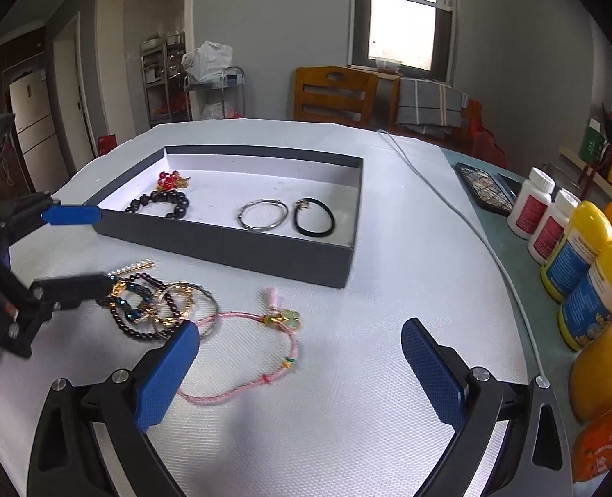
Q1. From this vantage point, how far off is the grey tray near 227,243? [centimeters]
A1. Looks like 17.9cm.

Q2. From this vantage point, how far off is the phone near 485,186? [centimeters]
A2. Looks like 33.6cm.

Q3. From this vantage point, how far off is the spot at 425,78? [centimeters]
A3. Looks like 94.2cm.

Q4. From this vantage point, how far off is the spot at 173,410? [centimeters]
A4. Looks like 10.9cm.

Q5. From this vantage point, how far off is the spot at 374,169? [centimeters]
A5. Looks like 35.3cm.

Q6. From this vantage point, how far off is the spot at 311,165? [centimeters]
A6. Looks like 29.8cm.

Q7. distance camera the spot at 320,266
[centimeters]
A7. Estimated at 17.4cm.

